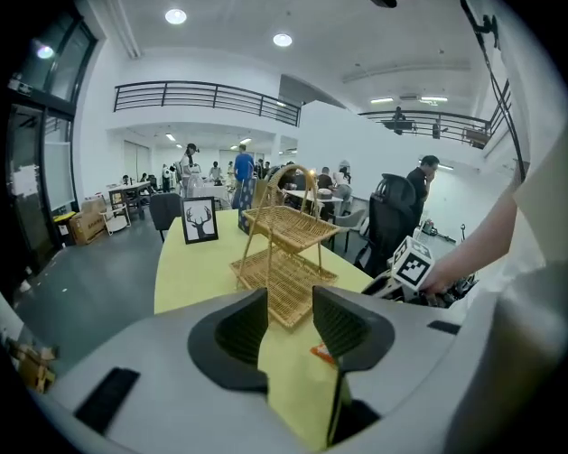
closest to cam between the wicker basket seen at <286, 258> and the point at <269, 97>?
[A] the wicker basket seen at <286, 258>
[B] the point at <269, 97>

A

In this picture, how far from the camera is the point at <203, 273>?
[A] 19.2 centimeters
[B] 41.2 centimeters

B

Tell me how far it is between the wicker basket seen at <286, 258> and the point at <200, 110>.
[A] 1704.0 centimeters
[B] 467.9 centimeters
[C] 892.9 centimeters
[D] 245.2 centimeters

B

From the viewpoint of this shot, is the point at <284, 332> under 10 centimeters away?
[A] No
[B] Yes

A

